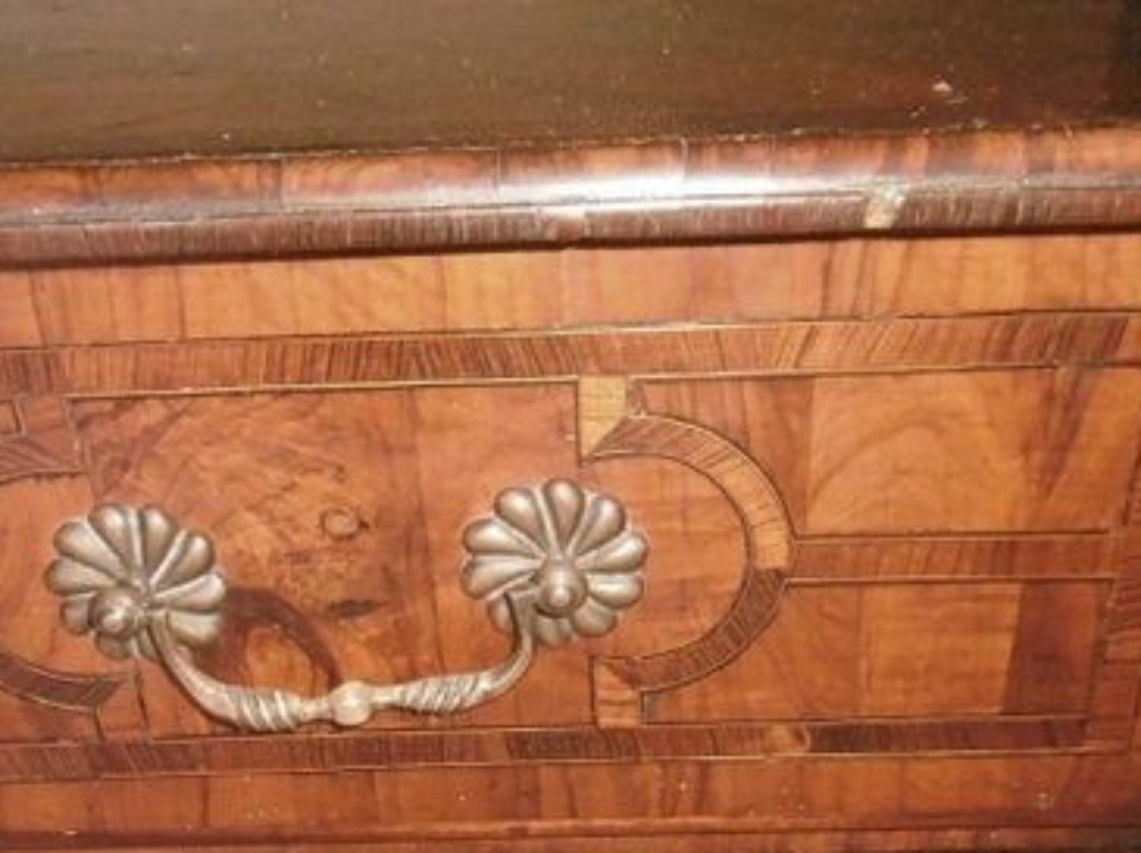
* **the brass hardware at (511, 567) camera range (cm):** 65
